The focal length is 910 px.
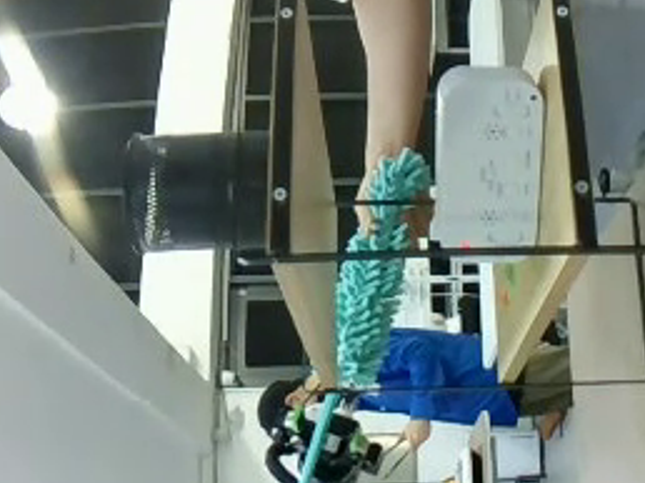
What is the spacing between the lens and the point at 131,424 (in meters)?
4.508

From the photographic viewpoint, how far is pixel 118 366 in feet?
14.475

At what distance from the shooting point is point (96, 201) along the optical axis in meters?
5.733

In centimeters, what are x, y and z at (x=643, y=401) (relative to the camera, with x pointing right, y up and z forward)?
(33.8, -16.8, 89.8)

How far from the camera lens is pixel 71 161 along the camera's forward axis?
5820 millimetres

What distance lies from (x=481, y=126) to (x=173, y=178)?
0.211 meters

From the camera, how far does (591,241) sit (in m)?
0.502

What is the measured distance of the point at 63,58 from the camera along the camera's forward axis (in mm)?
6114

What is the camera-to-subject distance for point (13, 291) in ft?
10.840

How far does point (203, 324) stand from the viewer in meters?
5.455

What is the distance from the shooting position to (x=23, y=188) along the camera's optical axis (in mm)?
3406

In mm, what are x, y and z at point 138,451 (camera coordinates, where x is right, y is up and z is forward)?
(-984, -1063, 4568)

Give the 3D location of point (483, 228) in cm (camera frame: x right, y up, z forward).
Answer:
(10.9, 0.9, 60.8)
